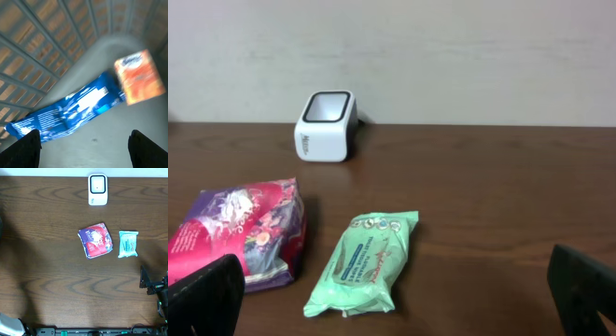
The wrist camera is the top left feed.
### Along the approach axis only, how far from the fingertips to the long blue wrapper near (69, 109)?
13.6 centimeters

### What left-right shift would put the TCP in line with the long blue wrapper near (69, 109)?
left: 2.4 centimeters

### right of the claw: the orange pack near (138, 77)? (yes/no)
yes

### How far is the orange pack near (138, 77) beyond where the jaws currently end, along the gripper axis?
14.0 centimeters

